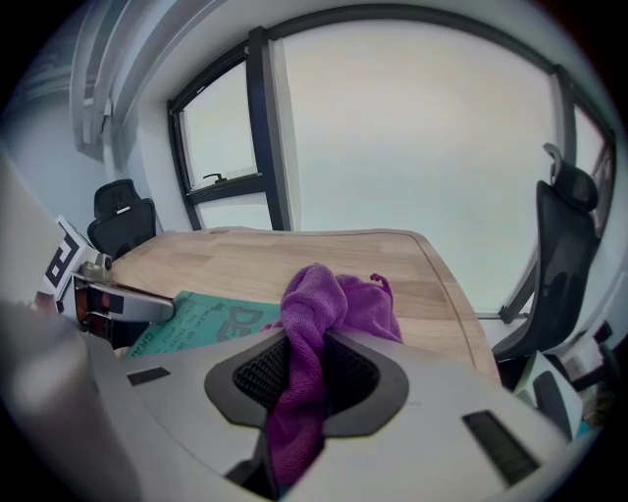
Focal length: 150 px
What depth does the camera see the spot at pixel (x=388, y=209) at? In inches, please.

25.4 in.

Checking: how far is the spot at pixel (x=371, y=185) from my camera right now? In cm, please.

61.8 cm.

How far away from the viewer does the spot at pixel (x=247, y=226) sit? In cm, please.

93.6 cm.

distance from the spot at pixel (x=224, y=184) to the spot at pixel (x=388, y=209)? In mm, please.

962 mm.

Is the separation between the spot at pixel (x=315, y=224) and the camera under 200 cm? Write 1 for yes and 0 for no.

1

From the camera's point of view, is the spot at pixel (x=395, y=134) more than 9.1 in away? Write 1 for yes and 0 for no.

1

